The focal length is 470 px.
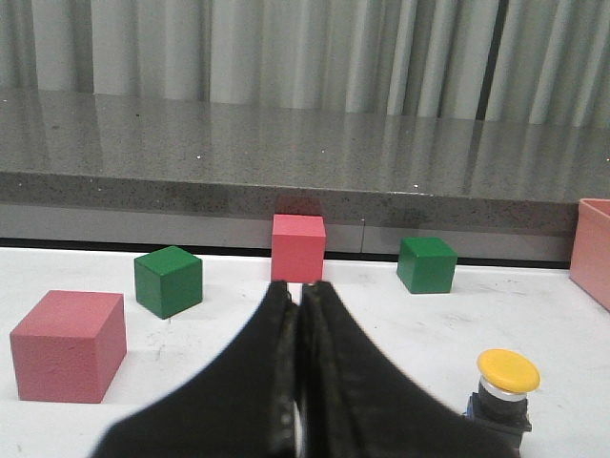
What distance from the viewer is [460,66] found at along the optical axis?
45.94 inches

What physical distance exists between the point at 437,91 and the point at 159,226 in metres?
0.85

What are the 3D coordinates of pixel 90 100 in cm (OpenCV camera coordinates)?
(-47.8, -23.7, 104.3)

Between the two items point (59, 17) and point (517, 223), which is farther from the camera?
point (59, 17)

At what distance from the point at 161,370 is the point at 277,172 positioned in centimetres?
30.6

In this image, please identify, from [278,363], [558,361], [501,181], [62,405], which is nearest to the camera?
[278,363]

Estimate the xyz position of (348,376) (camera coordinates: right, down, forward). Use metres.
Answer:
(0.007, 0.027, 0.076)

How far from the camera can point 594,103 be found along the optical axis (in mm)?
1219

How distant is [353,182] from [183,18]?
29.13 inches

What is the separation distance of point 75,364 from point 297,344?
30.0cm

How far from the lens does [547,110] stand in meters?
1.21

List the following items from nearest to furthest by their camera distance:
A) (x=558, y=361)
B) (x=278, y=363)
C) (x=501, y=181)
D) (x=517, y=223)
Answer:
(x=278, y=363)
(x=558, y=361)
(x=517, y=223)
(x=501, y=181)

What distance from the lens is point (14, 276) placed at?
51.5cm

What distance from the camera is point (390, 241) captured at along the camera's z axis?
60.7 cm

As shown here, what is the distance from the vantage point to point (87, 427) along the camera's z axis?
1.085 ft

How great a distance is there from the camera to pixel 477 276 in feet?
1.93

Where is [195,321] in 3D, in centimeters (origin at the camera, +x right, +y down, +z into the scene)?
(-10.8, 11.1, 45.9)

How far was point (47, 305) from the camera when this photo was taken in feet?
1.19

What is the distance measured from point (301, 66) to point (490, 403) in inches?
37.74

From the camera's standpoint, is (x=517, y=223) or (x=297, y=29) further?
(x=297, y=29)

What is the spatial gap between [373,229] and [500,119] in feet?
2.58

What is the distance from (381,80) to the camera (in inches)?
46.69

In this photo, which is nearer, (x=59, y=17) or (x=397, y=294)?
(x=397, y=294)
